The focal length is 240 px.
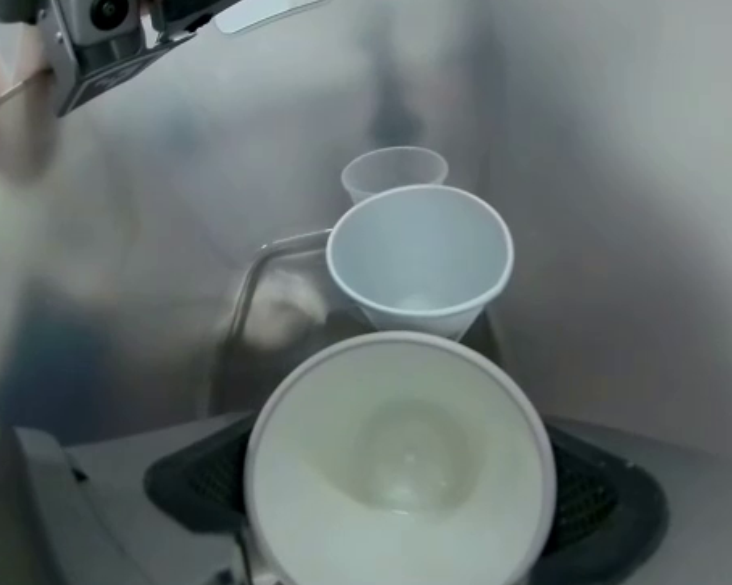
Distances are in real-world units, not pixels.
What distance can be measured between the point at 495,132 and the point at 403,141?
0.469 feet

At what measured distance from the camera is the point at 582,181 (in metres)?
0.216

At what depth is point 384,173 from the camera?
0.549 feet

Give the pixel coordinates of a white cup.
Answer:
(402, 442)

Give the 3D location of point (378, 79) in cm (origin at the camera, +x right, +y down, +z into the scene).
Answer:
(1.1, -31.3, 29.2)

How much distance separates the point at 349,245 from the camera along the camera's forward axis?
119 millimetres

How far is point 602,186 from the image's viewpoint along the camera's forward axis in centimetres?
20.5

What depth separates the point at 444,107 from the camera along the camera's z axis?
32.6 cm

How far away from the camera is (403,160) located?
16.2cm

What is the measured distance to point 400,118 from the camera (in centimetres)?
32.5

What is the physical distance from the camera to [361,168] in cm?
16.4

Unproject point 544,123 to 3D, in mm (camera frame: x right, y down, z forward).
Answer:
(299, -297, 305)

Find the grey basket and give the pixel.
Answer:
(666, 128)

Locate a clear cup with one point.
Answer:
(395, 174)

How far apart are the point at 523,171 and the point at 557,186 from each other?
0.045 metres
